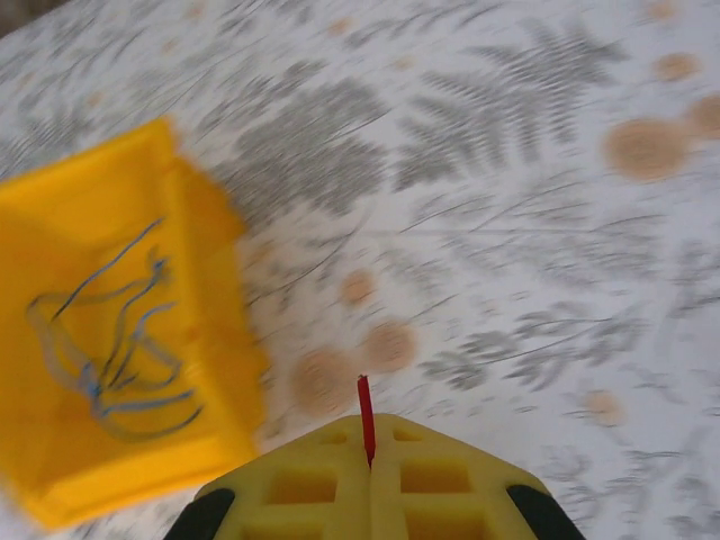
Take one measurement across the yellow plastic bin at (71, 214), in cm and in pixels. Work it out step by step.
True size: about 17.7 cm
Edge pixels: (85, 153), (147, 497)
Apparent size = sqrt((147 - 85)^2 + (497 - 153)^2) = 350 px
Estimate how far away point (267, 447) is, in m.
0.235
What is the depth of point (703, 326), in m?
0.202
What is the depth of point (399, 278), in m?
0.248
